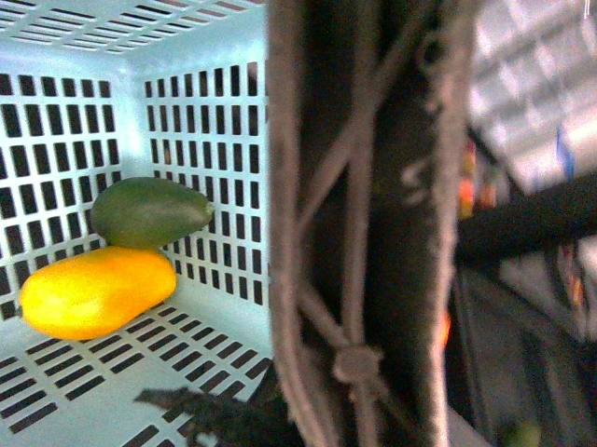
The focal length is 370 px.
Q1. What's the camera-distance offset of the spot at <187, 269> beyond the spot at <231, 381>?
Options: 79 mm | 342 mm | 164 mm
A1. 79 mm

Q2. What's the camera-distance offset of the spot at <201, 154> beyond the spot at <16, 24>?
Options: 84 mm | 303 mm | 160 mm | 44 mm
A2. 84 mm

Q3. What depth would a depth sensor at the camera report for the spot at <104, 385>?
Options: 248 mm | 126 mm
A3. 248 mm

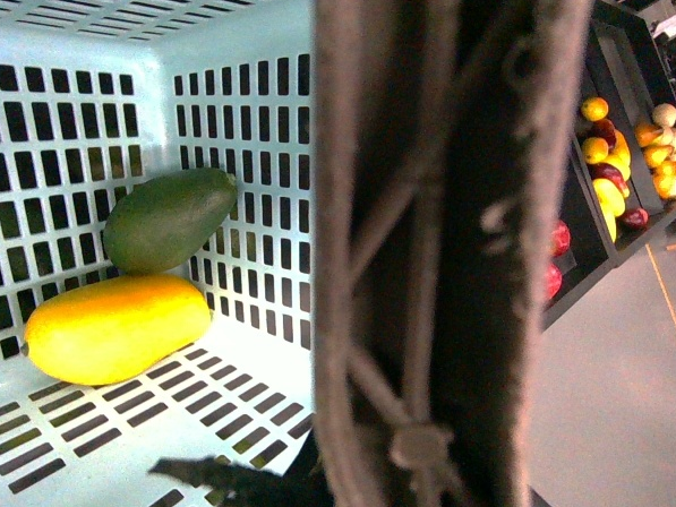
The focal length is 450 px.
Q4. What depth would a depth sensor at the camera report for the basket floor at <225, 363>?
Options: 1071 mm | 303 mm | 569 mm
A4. 303 mm

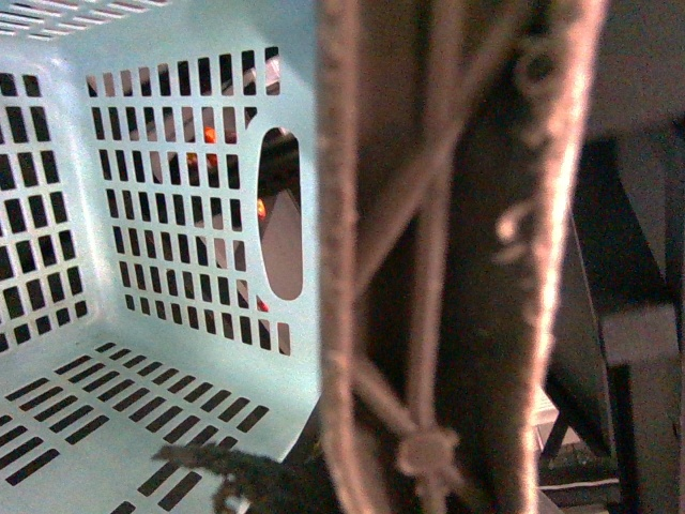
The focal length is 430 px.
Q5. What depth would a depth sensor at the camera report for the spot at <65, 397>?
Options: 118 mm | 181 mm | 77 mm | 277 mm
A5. 277 mm

